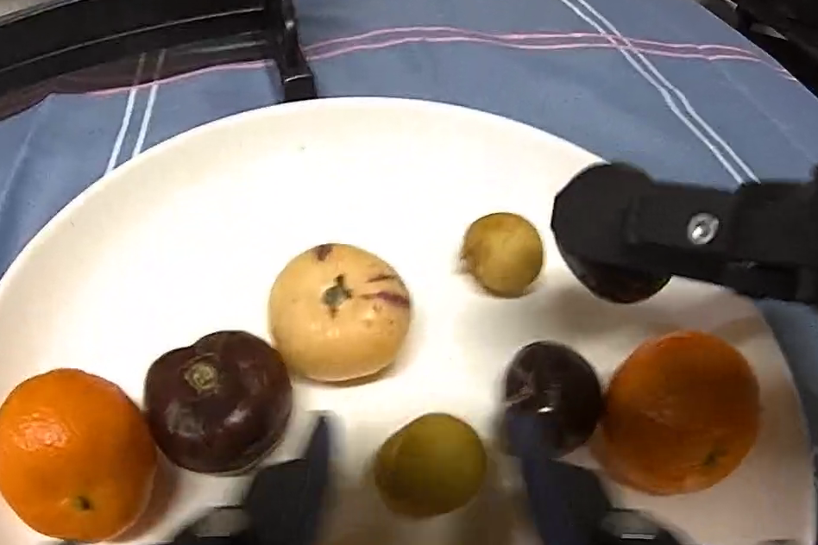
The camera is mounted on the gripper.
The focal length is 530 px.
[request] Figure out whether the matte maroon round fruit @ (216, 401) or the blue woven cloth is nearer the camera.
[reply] Should be the matte maroon round fruit.
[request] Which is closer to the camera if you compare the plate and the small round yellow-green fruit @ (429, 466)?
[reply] The small round yellow-green fruit sits closer.
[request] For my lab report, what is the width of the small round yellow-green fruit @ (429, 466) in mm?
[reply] Something like 30 mm.
